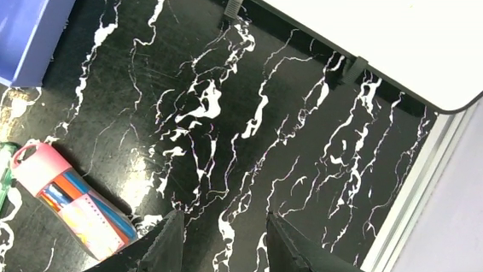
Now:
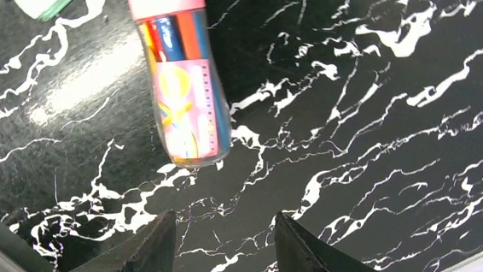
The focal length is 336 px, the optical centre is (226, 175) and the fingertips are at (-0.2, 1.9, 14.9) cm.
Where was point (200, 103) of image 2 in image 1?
[95, 219]
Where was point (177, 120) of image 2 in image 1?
[88, 237]
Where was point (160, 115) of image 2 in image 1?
[79, 240]
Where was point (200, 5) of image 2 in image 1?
[66, 167]
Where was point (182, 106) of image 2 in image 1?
[86, 227]
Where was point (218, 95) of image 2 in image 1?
[109, 208]
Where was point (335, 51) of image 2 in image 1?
[172, 139]
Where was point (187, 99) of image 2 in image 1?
[87, 222]
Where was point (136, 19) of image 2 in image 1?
[35, 195]
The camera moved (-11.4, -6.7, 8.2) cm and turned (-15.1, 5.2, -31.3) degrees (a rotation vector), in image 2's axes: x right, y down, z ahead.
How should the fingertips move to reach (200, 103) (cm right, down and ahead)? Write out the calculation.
In image 1: (95, 219)
Lens distortion: small
Corrected for the turn = (95, 219) rotated by (15.1, -5.2, 31.3) degrees = (76, 45)
Parallax in x = 76 - 200 = -124 px
Pixels from centre = 76 - 226 = -150 px
Depth = (focal length * move right - pixels from centre * move ahead) / parallax = (336 * (-11.4) - (-150) * 8.2) / (-124) = (-3830.4 - (-1230)) / (-124) = -2600.4 / (-124) = 21.0 cm
Right of the camera = (x - centre x) * depth / focal length = (200 - 226) * 21.0 / 336 = -1.6 cm
Down from the camera = (y - centre y) * depth / focal length = (103 - 175) * 21.0 / 336 = -4.5 cm
Offset = (right, down, depth) - fingertips = (-1.6, -4.5, 21.0) - (-0.2, 1.9, 14.9) = (-1.4, -6.4, 6.1) cm
Would closing now pinch that exact spot? no
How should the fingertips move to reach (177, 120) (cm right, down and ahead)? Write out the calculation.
In image 1: (88, 237)
Lens distortion: small
Corrected for the turn = (88, 237) rotated by (15.1, -5.2, 31.3) degrees = (61, 59)
Parallax in x = 61 - 177 = -116 px
Pixels from centre = 61 - 226 = -165 px
Depth = (focal length * move right - pixels from centre * move ahead) / parallax = (336 * (-11.4) - (-165) * 8.2) / (-116) = (-3830.4 - (-1353)) / (-116) = -2477.4 / (-116) = 21.4 cm
Right of the camera = (x - centre x) * depth / focal length = (177 - 226) * 21.4 / 336 = -3.1 cm
Down from the camera = (y - centre y) * depth / focal length = (120 - 175) * 21.4 / 336 = -3.5 cm
Offset = (right, down, depth) - fingertips = (-3.1, -3.5, 21.4) - (-0.2, 1.9, 14.9) = (-2.9, -5.4, 6.5) cm
Would closing now pinch that exact spot? no
